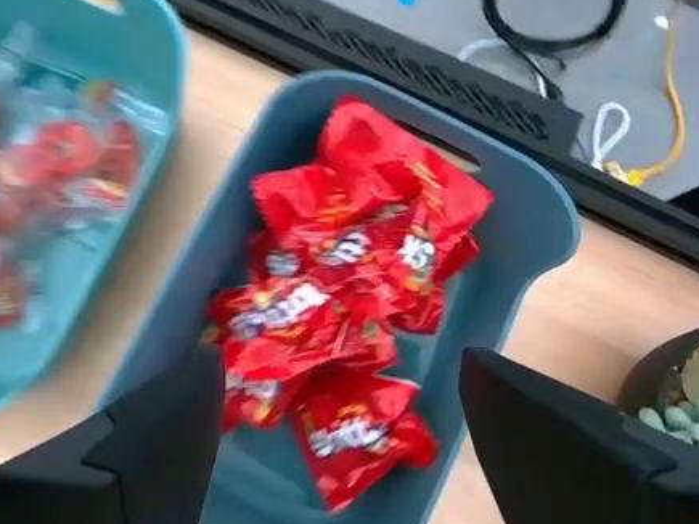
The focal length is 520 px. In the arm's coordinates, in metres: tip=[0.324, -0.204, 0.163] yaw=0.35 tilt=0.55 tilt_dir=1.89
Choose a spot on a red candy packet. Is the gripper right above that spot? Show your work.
Red candy packet: pixel (360, 431)
Where the gripper would land: (314, 366)
Gap right in the picture ≈ 0.022 m
Gap up in the picture ≈ -0.029 m
Picture right, in the arm's axes = (cos(yaw), sin(yaw)) = (cos(0.35), sin(0.35)) = (0.939, 0.343)
Picture up, in the arm's axes = (-sin(yaw), cos(yaw)) = (-0.343, 0.939)
Move = gap right × picture right + gap up × picture up = 0.022 × (0.939, 0.343) + (-0.029) × (-0.343, 0.939) = (0.031, -0.020) m
Target = tip + move = (0.324, -0.204) + (0.031, -0.020) = (0.355, -0.224) m
Length of the move = √(0.031² + (-0.020)²) = 0.037 m
Lined up (within 0.02 m)? 0.037 ≥ 0.02, so no
